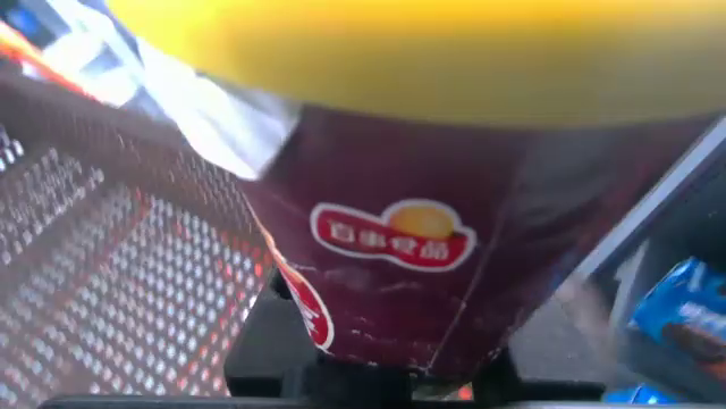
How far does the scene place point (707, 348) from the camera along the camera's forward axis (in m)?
0.429

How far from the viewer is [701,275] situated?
0.418 meters

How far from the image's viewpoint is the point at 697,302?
0.423 metres

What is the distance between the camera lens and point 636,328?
18.82 inches
